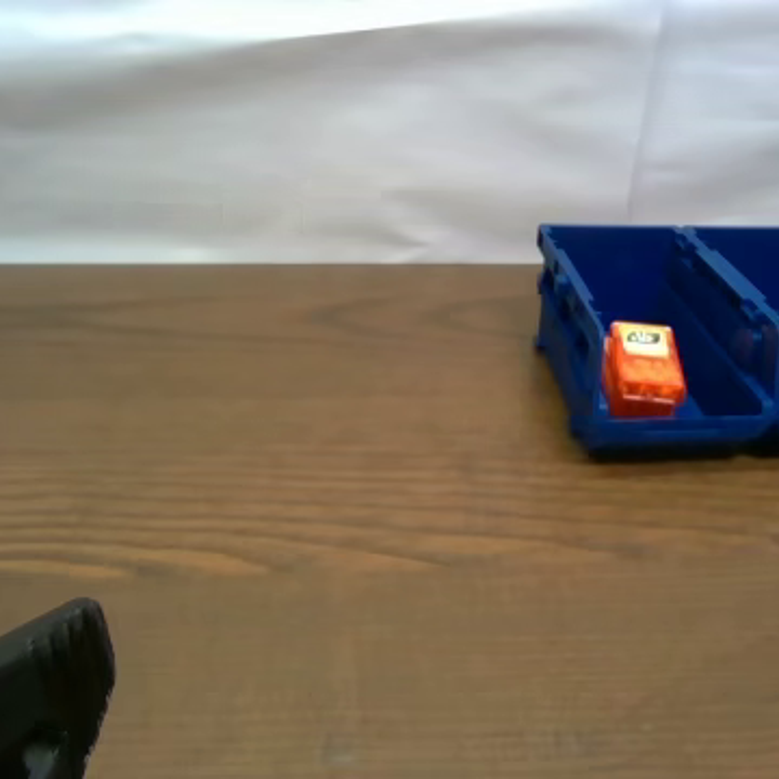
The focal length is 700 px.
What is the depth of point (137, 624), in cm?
29.1
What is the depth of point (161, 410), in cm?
41.8
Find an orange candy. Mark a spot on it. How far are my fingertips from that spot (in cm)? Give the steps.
Where the fingertips would meet: pixel (436, 651), depth ≈ 9.6 cm
Orange candy: pixel (645, 381), depth ≈ 37.9 cm
Forward = object depth − fingertip depth = 37.9 − 9.6 = 28.3 cm
Right of the fingertips ≈ 11.4 cm
Down from the fingertips ≈ -4.1 cm
Straight-line distance = √(forward² + right² + down²) = √(28.3² + 11.4² + (-4.1)²) = 30.8 cm
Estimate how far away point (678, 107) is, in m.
0.54
